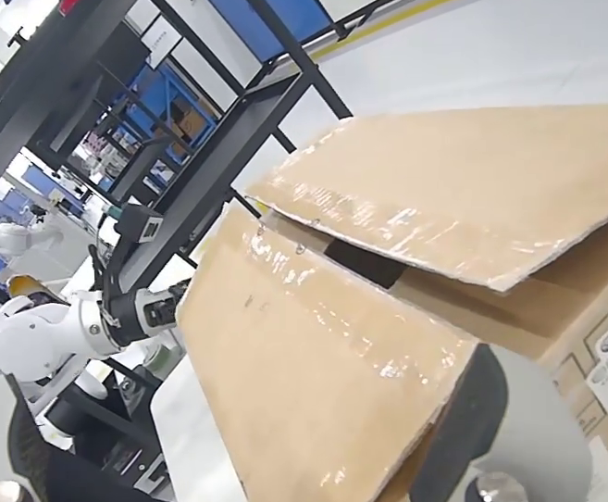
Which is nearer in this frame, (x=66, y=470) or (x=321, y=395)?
(x=321, y=395)

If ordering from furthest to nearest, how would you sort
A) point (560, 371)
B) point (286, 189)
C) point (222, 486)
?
1. point (222, 486)
2. point (286, 189)
3. point (560, 371)

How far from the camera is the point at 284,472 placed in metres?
0.192

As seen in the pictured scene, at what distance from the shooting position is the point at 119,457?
1.039 m

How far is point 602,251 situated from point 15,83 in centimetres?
81.2

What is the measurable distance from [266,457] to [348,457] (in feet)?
0.184

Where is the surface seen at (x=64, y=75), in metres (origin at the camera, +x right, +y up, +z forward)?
(-0.461, 0.331, 0.856)

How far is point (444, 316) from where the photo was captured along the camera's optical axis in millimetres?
210

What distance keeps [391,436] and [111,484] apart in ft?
2.866

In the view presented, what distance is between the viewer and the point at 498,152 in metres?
0.234

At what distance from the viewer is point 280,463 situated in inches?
7.76

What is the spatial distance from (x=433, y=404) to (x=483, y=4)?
2.874m

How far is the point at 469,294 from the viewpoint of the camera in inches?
8.24

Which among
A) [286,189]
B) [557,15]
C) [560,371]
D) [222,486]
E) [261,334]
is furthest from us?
[557,15]

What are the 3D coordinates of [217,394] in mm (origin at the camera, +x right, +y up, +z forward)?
(-57, -94, 274)

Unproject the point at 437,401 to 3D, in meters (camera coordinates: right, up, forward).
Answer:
(0.045, -0.053, 0.153)

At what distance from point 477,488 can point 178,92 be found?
3777mm

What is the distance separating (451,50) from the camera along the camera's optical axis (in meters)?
2.434

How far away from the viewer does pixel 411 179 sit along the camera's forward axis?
10.27 inches

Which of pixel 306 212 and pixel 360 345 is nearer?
pixel 360 345

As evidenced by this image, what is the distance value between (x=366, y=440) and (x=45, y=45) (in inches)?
31.24

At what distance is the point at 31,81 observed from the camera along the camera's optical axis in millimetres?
700
